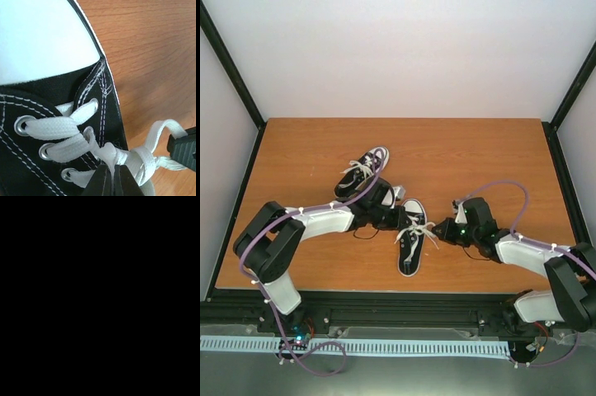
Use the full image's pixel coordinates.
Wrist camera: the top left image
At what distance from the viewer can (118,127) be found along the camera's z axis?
0.134 meters

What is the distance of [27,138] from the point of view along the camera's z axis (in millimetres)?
86

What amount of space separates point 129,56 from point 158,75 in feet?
0.149

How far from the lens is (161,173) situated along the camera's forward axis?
0.208 meters

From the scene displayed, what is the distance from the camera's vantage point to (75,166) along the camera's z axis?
0.097 metres

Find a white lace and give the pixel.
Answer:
(126, 157)

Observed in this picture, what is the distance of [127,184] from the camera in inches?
2.84

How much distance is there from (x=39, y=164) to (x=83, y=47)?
6.1 cm

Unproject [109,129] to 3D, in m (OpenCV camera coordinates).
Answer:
(0.008, 0.020, 0.127)

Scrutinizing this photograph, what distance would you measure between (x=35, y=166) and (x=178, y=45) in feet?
0.668

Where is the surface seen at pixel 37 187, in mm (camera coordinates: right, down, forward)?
(-28, 41, 92)

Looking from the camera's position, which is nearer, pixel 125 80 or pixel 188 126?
pixel 125 80

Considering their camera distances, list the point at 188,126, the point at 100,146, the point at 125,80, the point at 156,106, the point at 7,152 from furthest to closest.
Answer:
the point at 188,126, the point at 156,106, the point at 125,80, the point at 100,146, the point at 7,152

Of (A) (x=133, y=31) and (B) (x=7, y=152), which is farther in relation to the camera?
(A) (x=133, y=31)

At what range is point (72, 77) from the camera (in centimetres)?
10.0

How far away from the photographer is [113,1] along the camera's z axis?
167mm

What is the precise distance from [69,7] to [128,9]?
0.094m

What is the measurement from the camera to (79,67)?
104 mm
